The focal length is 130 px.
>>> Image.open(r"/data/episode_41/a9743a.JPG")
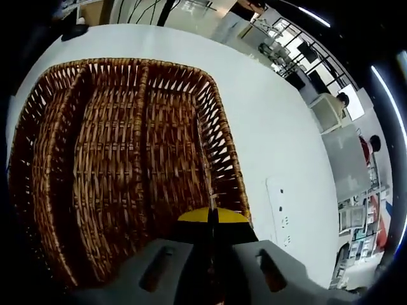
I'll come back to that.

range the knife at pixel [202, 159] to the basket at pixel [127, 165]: 83 mm.
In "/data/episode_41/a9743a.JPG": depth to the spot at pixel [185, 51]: 248 mm.
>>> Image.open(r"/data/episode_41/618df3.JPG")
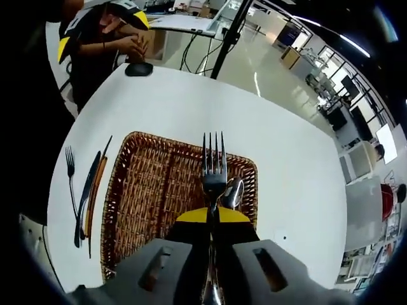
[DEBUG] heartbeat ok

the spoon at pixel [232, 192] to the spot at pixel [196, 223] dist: 164 mm.
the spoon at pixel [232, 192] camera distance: 234 mm.
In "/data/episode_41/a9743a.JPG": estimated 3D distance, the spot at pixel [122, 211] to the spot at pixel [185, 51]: 326 mm.
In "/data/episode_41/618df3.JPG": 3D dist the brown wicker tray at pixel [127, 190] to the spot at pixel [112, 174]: 51 mm.
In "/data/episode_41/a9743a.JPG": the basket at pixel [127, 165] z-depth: 113 mm.
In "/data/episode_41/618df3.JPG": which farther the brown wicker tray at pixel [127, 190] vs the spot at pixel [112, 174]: The brown wicker tray at pixel [127, 190].
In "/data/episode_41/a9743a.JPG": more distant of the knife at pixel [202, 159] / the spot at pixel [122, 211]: The knife at pixel [202, 159].
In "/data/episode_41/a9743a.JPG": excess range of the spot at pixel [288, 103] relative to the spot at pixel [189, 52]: 176 mm.
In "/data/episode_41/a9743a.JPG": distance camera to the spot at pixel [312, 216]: 258 mm.
